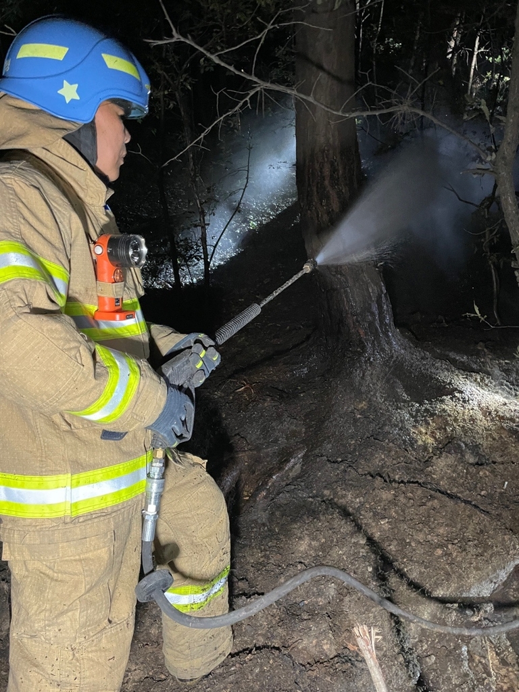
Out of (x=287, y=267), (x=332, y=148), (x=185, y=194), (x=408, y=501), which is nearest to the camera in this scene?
(x=408, y=501)

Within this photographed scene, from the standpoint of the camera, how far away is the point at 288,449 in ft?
12.5

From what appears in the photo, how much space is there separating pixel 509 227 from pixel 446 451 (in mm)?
1488

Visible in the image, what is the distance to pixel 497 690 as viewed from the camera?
267 centimetres

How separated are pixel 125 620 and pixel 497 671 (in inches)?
79.1

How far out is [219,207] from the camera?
31.2ft

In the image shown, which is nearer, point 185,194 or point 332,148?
point 332,148

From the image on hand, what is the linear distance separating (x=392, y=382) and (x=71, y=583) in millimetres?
2679

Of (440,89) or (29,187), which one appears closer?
(29,187)

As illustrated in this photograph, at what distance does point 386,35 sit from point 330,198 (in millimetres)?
6493

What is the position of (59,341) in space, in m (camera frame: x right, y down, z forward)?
(-0.61, -0.01, 1.59)

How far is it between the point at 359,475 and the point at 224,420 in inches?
50.3

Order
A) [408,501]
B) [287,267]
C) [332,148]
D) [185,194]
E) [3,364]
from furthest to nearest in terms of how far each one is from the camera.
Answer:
[185,194], [287,267], [332,148], [408,501], [3,364]

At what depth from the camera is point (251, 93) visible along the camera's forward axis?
2.81 m

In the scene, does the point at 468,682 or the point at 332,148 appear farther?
the point at 332,148

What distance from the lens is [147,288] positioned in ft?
24.4

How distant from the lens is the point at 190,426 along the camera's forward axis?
201 cm

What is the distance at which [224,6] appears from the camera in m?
4.83

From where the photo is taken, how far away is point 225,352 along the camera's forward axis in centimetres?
526

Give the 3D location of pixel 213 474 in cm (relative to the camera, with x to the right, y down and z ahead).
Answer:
(-33, 93, 378)

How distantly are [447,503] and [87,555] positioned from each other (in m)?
2.14

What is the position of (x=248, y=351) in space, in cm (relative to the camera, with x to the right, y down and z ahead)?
(-11, 6, 518)

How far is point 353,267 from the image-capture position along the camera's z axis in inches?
158
